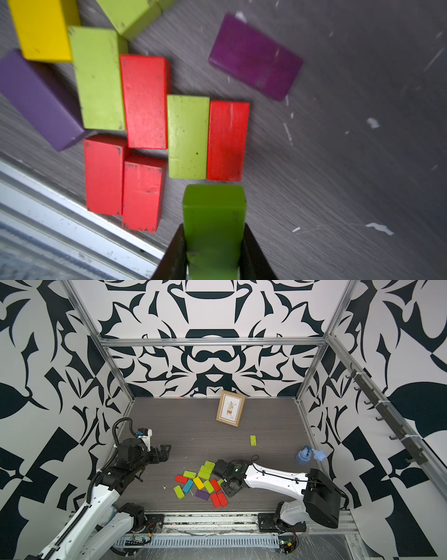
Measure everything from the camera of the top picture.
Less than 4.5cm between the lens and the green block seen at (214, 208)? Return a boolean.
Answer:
False
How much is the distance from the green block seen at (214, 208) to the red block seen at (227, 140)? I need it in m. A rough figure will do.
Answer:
The red block seen at (227, 140) lies at a distance from the green block seen at (214, 208) of about 0.05m.
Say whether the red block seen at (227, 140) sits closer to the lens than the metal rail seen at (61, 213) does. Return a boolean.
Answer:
True
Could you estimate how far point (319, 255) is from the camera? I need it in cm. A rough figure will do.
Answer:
Point (319, 255) has a depth from the camera of 17cm.
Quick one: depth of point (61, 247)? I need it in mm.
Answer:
Relative to the camera, point (61, 247) sits at a depth of 160mm.
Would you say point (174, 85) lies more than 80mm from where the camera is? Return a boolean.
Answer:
True
